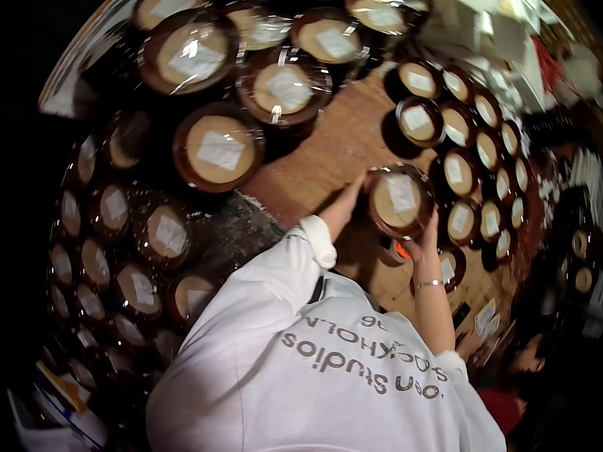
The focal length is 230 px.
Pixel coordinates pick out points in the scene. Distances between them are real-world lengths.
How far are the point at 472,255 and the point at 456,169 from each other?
1.052ft

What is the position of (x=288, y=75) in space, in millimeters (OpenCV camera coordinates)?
(-22, -256, 333)

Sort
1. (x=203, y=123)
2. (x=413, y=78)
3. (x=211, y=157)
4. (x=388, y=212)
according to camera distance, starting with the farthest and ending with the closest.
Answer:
1. (x=413, y=78)
2. (x=388, y=212)
3. (x=211, y=157)
4. (x=203, y=123)

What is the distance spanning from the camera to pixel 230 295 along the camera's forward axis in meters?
0.25

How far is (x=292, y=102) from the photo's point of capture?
0.35 m

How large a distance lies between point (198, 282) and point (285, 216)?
27.8 centimetres

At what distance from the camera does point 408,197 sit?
44.0 cm

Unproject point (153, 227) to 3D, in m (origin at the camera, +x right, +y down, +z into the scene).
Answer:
(-0.293, 0.003, 0.390)

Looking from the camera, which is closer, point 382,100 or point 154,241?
point 154,241

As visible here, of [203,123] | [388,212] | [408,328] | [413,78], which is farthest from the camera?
[413,78]

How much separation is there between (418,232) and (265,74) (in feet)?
1.35

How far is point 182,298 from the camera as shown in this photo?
1.301ft

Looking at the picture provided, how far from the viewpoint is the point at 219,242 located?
0.56 m

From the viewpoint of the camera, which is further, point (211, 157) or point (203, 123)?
point (211, 157)

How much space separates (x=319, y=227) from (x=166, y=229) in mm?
288

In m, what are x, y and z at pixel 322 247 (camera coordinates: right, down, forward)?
(0.033, 0.034, 0.359)

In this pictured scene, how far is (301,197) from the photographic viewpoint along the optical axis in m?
0.59

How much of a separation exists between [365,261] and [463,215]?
333 mm

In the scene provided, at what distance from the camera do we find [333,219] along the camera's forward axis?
429mm

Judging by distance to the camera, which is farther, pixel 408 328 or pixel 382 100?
pixel 382 100

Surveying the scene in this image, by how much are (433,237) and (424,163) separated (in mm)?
305

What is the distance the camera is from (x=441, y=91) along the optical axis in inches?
19.86

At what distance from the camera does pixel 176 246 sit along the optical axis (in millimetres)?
396
